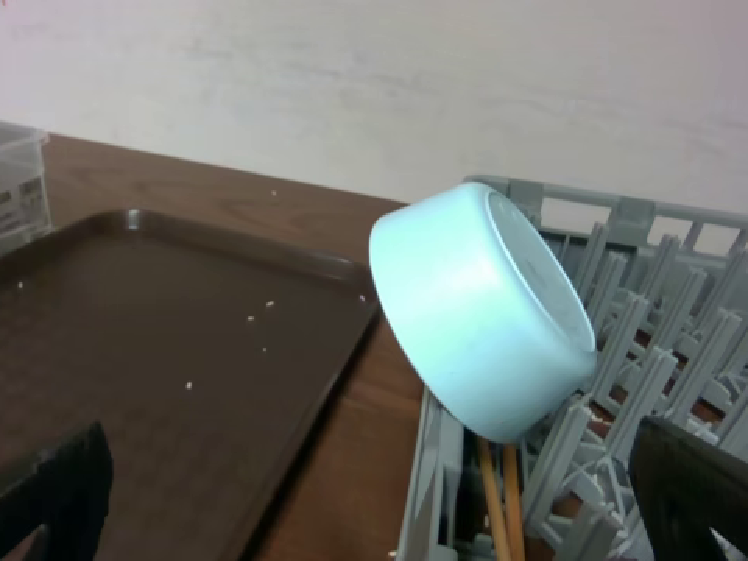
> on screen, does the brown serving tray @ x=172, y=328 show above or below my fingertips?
Above.
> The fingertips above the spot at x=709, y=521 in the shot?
Yes.
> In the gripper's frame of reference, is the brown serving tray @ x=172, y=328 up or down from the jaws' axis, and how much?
0.119 meters down.
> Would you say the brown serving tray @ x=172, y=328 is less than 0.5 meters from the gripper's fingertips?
Yes.
